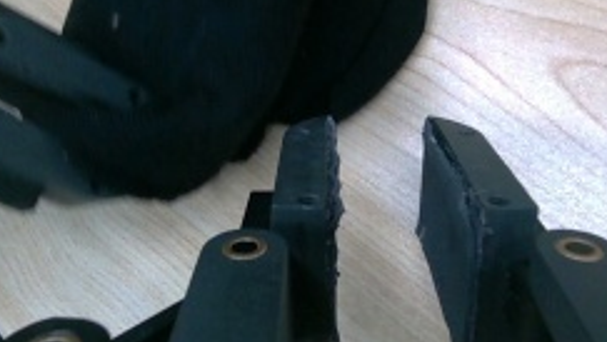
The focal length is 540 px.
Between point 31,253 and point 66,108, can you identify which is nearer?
point 66,108

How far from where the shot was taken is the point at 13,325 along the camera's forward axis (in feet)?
0.489

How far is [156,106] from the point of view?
0.110m

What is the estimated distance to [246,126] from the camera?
0.103 metres

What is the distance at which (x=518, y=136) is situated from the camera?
0.117m

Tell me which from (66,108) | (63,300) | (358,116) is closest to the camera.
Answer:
(66,108)

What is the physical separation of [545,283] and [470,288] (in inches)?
0.49

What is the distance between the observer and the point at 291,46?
0.326ft

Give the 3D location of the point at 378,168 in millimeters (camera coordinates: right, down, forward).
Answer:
(18, -1, 126)

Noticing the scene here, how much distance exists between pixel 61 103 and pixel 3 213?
0.237ft

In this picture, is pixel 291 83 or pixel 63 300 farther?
pixel 63 300

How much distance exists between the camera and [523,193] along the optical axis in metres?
0.071

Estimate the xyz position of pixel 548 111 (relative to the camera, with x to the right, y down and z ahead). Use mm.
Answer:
(54, -13, 116)

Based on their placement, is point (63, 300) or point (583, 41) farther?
point (63, 300)

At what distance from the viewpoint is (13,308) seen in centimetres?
15.1

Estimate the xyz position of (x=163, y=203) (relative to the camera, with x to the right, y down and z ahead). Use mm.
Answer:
(-36, 8, 143)

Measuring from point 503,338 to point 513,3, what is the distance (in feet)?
0.272

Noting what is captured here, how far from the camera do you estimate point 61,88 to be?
0.106 metres

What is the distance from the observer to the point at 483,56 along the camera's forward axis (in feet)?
0.407

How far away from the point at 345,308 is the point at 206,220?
0.136 feet

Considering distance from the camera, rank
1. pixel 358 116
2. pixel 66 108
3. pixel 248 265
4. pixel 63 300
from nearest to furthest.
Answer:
pixel 248 265
pixel 66 108
pixel 358 116
pixel 63 300

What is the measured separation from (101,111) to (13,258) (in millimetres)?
76

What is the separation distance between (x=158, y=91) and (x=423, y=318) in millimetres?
72
